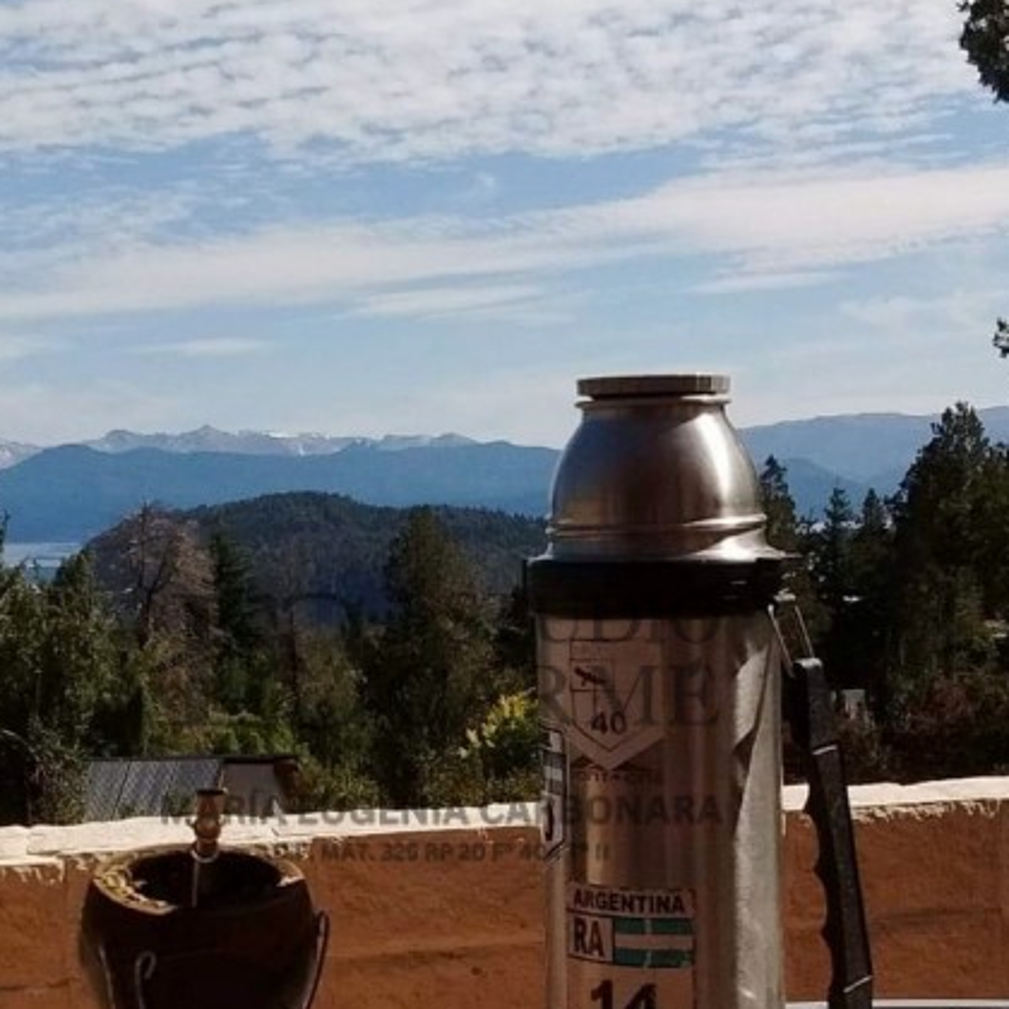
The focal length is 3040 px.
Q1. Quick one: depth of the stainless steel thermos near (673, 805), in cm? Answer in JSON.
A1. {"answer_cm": 109}

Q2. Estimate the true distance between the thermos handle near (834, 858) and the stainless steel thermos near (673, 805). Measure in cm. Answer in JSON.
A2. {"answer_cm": 8}

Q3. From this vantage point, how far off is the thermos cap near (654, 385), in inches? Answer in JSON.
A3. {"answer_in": 42}

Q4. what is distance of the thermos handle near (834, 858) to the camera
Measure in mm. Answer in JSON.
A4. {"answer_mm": 1132}

